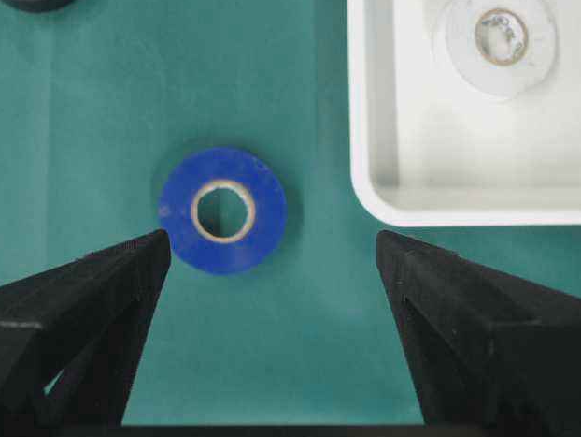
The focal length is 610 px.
What is the range offset of the point at x=308, y=75 behind the point at x=98, y=344 in cm?
Answer:
25.8 centimetres
Need to know the nearer one: the point at x=550, y=64 or the point at x=534, y=352.
Answer:
The point at x=534, y=352
what is distance of the point at x=550, y=190 to the camera
Report lengths in cm.
Answer:
40.4 centimetres
Estimate how far the point at x=98, y=344 lies from the point at x=298, y=351 in the physical scene. Report lengths in cm.
Answer:
25.5 centimetres
Tell me the distance from the viewpoint to the point at x=419, y=23. Report lengths in cm.
Answer:
39.9 centimetres
Estimate the true distance between the point at x=550, y=64 and the point at x=550, y=190. Report lengths in cm.
Answer:
8.1 centimetres
What's the depth of the point at x=298, y=351 in this frame in cm?
Answer:
36.9 centimetres
Using depth, how far is the point at x=308, y=75 from the point at x=419, y=23 in cm?
Answer:
8.4 centimetres
